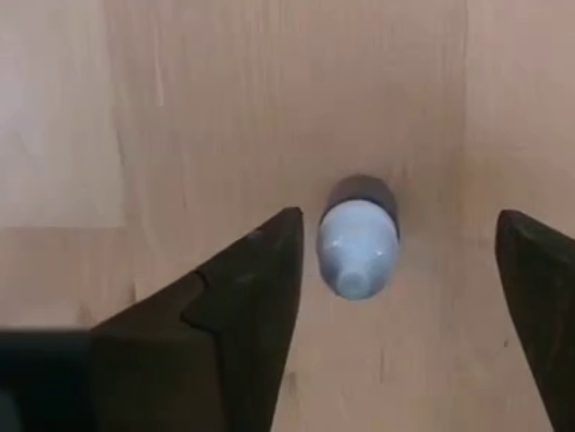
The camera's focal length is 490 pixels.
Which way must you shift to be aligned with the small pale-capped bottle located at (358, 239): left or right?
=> left
